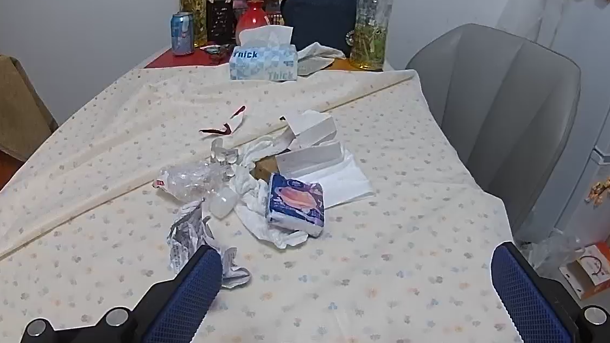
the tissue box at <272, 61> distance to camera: 621 mm
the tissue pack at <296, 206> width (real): 55 mm
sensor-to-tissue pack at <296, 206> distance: 309 mm
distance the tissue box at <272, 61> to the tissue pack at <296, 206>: 401 mm
